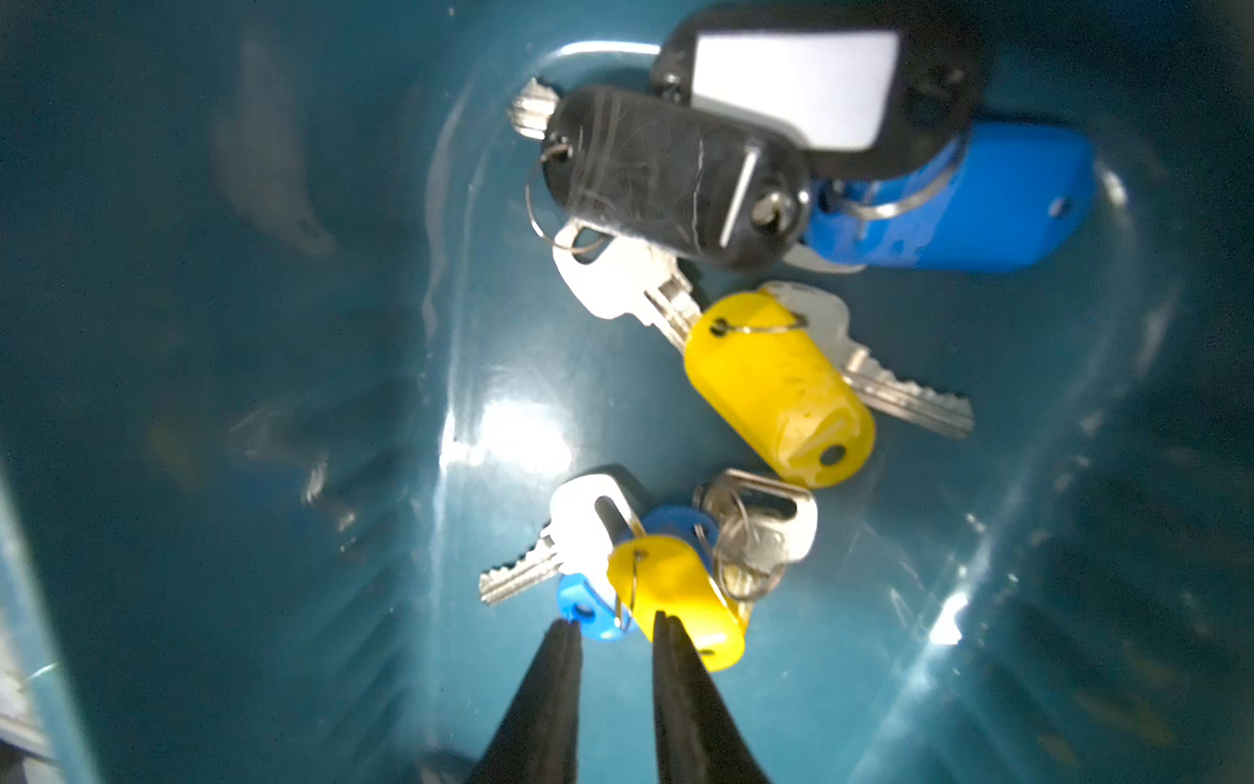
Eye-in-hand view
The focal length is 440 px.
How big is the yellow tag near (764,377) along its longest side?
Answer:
4.7 cm
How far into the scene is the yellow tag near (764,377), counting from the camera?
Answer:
8.7 cm
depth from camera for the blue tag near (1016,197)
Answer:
7.4 cm
